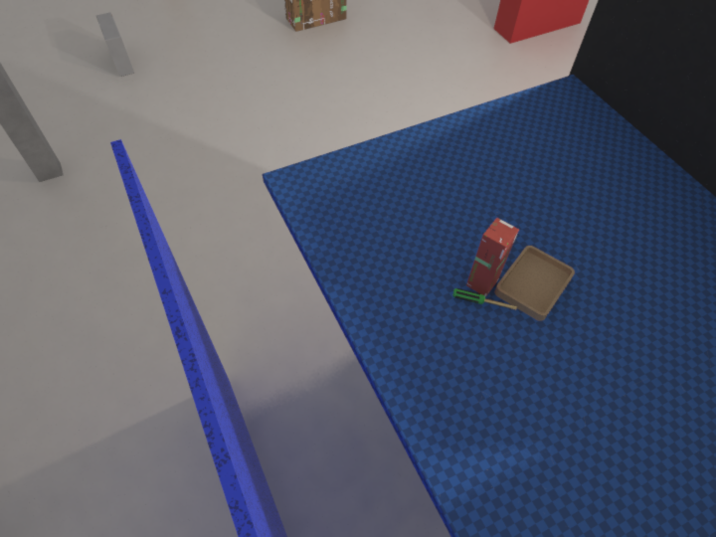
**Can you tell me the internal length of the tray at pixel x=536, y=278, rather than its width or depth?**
Approximately 0.126 meters

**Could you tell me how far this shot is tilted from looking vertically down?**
Approximately 35 degrees

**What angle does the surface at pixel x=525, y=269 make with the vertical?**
Approximately 90 degrees

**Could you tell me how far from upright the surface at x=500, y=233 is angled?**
Approximately 90 degrees

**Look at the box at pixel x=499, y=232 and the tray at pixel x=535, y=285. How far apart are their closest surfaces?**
Approximately 0.006 meters

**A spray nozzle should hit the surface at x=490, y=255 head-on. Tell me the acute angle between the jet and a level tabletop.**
Approximately 0 degrees

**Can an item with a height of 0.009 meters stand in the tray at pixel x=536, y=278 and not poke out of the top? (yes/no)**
Yes

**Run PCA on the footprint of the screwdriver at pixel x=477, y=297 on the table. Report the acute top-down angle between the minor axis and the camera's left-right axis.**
Approximately 75 degrees

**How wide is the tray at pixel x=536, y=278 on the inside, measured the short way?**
Approximately 0.095 meters

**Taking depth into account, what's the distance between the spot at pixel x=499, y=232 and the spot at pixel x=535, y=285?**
Approximately 0.186 meters

